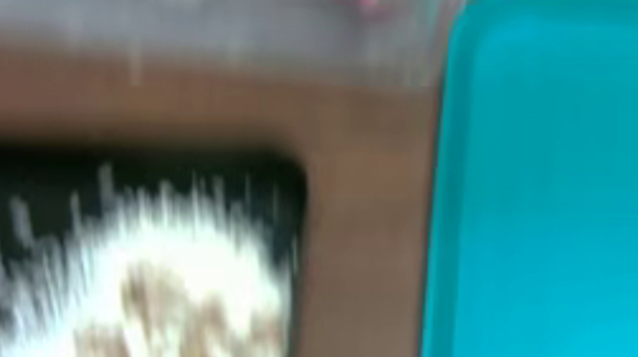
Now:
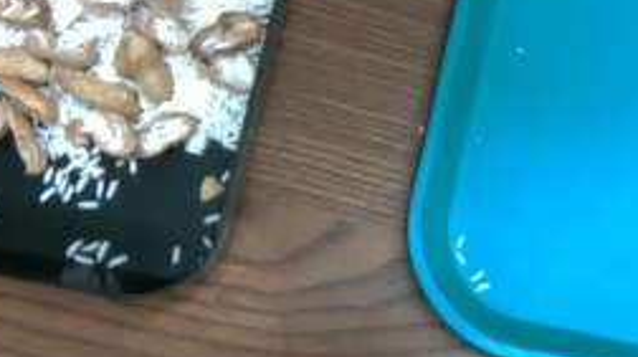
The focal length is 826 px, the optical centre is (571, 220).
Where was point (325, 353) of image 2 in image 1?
out of view
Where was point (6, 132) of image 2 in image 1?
out of view
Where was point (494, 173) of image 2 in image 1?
out of view
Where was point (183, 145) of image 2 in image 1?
out of view
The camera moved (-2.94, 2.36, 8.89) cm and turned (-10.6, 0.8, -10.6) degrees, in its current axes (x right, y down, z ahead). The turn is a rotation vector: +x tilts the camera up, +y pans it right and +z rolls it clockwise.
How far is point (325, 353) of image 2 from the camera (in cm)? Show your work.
Match in image 1: out of view, so can't triangulate
Depth by eye ~ 29.0 cm
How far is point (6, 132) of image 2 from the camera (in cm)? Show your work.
Match in image 1: out of view, so can't triangulate
Depth by eye ~ 27.7 cm
